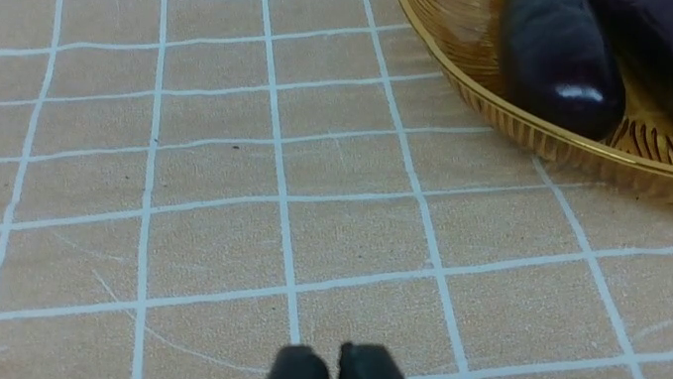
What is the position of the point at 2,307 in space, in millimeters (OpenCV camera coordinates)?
(-106, 37, 283)

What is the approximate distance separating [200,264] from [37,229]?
0.203 ft

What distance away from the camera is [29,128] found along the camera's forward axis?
0.353 m

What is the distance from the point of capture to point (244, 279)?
0.945 feet

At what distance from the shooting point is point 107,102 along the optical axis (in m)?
0.364

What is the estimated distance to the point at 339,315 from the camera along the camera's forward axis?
0.909 feet

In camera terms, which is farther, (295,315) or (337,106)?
(337,106)

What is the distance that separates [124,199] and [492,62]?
0.534ft

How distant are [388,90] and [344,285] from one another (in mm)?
112

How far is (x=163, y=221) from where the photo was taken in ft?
1.014

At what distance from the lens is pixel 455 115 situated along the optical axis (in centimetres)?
35.5

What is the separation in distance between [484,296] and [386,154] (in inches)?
3.03

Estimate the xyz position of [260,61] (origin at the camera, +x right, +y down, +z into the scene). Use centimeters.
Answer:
(-3.3, -5.6, 38.7)

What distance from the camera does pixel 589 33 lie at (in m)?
0.327

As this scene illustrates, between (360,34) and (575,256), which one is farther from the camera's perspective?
(360,34)

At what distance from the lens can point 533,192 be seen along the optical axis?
1.037 ft

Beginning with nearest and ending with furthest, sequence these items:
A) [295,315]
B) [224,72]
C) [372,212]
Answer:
[295,315], [372,212], [224,72]

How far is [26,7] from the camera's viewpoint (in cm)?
42.4

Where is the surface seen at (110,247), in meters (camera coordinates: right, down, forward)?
(-0.076, 0.020, 0.300)

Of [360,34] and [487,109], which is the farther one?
[360,34]

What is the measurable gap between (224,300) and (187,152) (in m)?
0.077

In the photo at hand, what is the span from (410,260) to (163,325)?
82 mm

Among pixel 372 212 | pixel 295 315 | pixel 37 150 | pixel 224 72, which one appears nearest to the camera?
pixel 295 315
